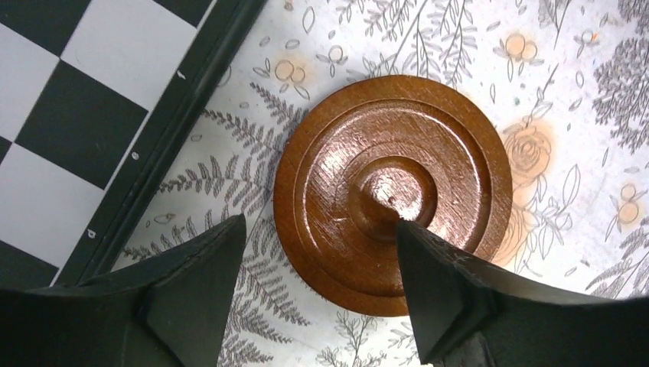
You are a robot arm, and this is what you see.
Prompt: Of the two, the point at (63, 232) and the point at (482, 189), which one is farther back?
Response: The point at (482, 189).

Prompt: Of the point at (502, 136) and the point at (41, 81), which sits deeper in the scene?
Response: The point at (502, 136).

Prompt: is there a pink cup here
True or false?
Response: False.

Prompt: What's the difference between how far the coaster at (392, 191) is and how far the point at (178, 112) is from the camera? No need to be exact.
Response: ~1 inch.

